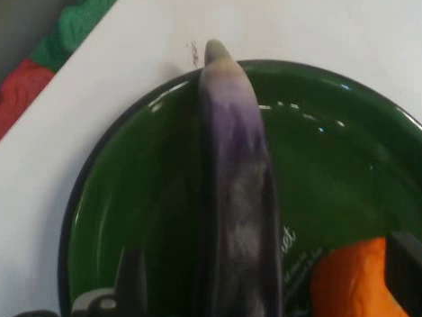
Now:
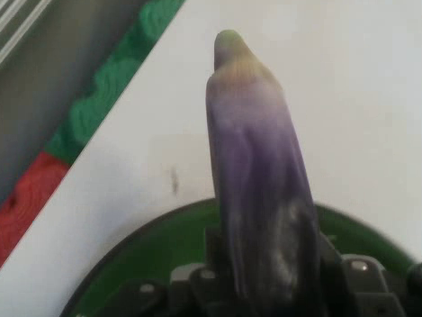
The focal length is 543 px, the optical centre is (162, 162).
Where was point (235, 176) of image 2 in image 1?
moved
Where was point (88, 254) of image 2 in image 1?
[107, 109]
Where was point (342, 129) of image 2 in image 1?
[352, 18]
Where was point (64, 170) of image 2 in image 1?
[51, 74]
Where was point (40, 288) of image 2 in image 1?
[59, 136]
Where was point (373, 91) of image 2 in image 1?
out of view
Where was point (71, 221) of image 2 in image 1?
[90, 78]
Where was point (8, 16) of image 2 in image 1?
out of view
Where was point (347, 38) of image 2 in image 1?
out of view
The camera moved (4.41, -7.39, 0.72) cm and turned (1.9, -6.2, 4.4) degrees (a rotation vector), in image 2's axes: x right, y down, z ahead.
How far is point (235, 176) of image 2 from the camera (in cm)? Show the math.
In image 1: it moved, so can't triangulate
Estimated depth ≈ 15.0 cm
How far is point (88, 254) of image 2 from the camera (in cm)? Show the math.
In image 1: (107, 109)
Lens distortion: small
With the camera's turn undone = (107, 109) rotated by (-1.9, 6.2, -4.4) degrees = (163, 129)
Disparity in y = 129 − 254 = -125 px
Pixels from centre = 129 − 162 = -33 px
Depth = (focal length × move down − pixels from centre × move ahead) ÷ disparity = (543 × (-7.39) − (-33) × 0.72) ÷ (-125) = (-4012.77 − (-23.76)) ÷ (-125) = -3989.01 ÷ (-125) = 31.9 cm
